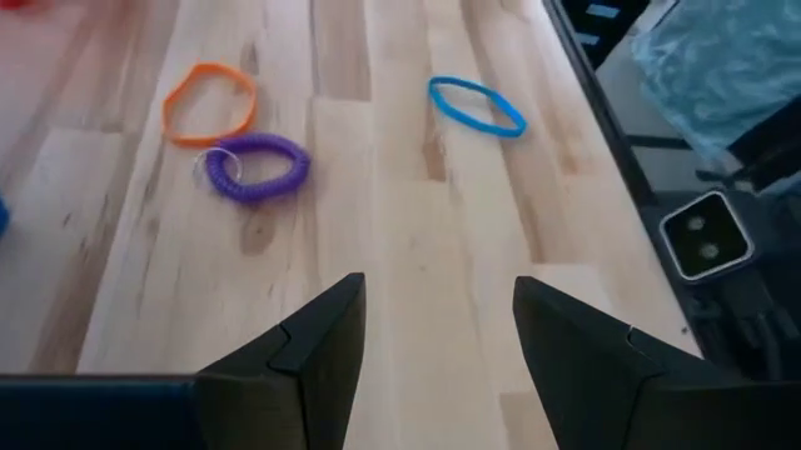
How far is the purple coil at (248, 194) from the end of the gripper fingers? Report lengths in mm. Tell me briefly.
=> About 139 millimeters from the purple coil at (248, 194).
